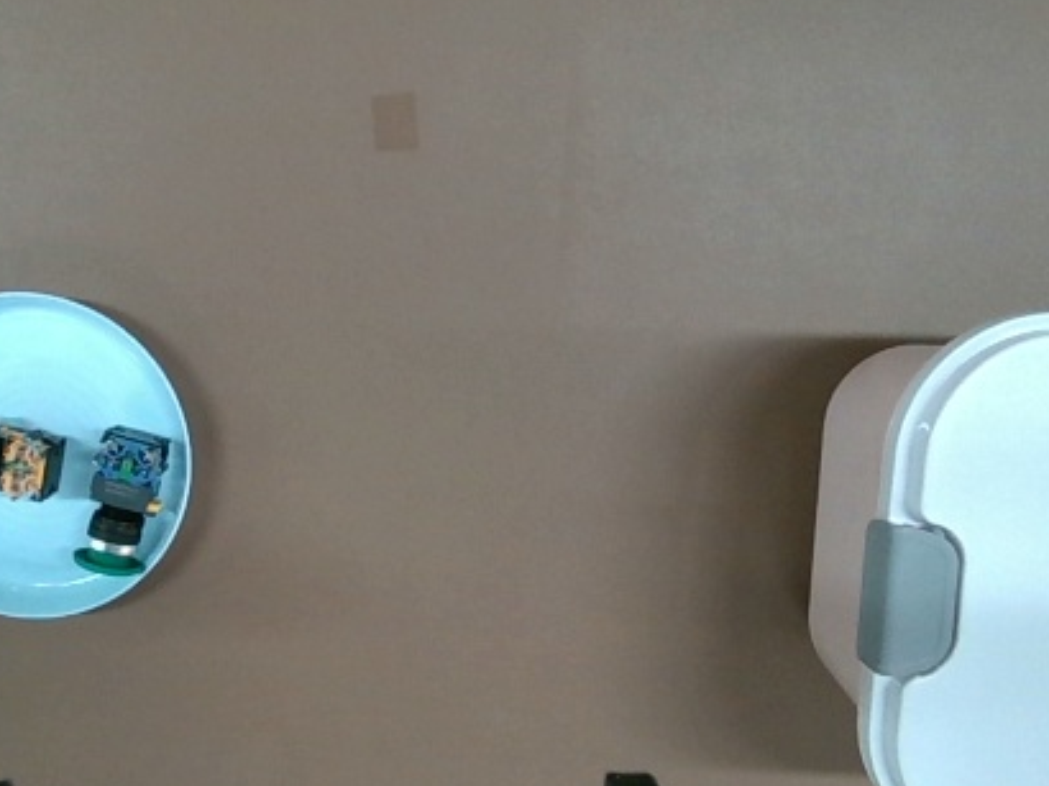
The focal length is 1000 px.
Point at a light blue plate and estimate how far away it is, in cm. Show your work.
Pixel: (44, 359)
Opposite edges: (26, 293), (26, 618)
Size in pixels = 618 - 293 = 325 px
Physical size ≈ 18.4 cm
Depth = focal length * physical size / size in pixels = 1000 * 18.4 / 325 = 56.6 cm
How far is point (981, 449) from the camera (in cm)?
40.0
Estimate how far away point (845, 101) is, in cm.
52.4
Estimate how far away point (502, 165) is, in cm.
53.5
